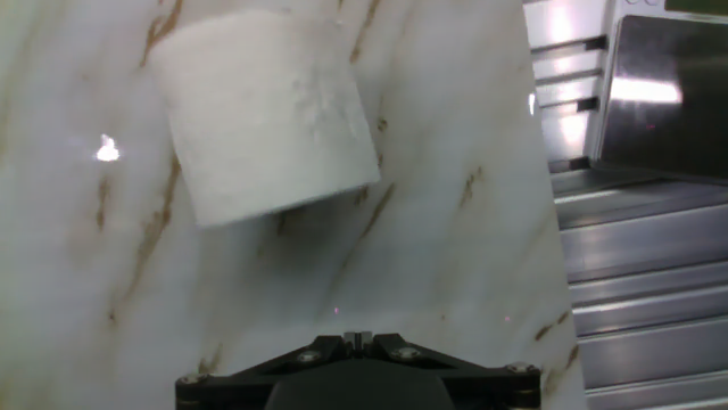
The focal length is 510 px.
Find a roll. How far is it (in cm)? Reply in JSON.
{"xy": [254, 75], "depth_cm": 26.9}
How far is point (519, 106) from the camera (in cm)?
35.7
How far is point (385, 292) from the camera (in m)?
0.373
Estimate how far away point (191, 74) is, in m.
0.270
